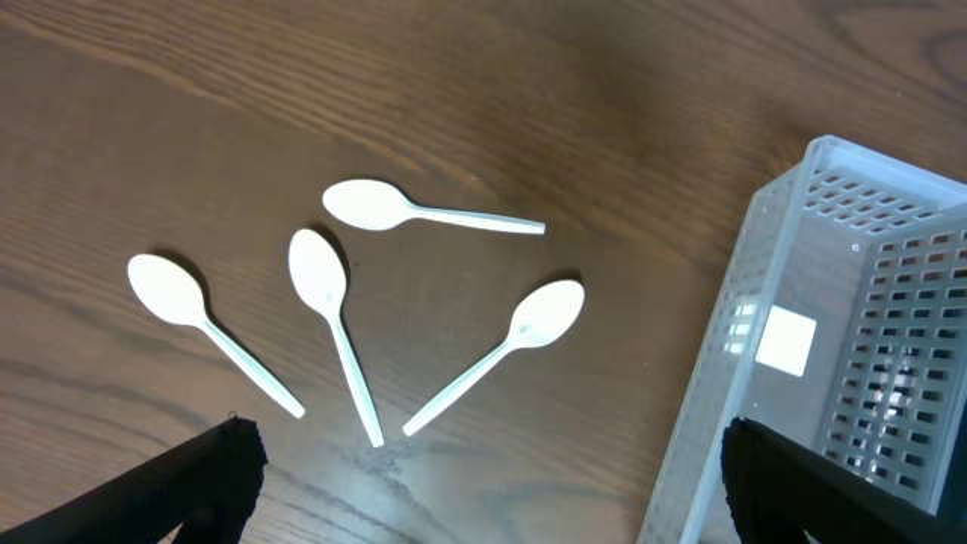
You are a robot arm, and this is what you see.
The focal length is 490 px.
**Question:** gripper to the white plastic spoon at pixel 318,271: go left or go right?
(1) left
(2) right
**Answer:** 1

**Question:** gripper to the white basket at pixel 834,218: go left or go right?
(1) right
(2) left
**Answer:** 1

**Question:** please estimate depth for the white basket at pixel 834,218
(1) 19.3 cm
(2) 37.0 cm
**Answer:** 2

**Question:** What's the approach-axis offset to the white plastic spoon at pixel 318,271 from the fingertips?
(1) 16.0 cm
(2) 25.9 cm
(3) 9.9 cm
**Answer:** 2

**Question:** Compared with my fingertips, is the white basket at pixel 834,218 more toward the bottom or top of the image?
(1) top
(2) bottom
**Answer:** 1

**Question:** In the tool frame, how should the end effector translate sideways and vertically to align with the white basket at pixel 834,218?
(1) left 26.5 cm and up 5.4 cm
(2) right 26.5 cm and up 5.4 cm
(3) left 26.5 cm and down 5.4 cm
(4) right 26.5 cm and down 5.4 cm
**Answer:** 4

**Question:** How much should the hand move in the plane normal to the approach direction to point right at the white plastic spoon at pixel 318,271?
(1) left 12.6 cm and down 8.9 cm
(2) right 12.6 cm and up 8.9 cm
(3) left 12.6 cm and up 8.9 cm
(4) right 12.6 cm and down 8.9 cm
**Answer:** 1

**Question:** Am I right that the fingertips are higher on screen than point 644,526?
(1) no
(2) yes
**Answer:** 2

